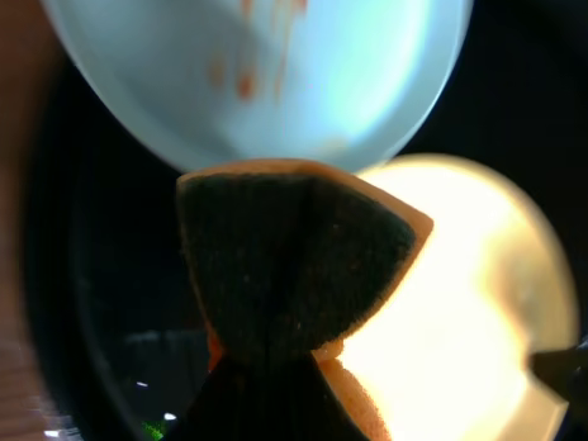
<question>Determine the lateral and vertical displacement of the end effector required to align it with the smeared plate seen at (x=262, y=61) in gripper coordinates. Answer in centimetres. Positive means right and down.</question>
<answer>-0.1, -5.3</answer>
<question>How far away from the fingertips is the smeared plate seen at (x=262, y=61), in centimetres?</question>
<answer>13.3</answer>
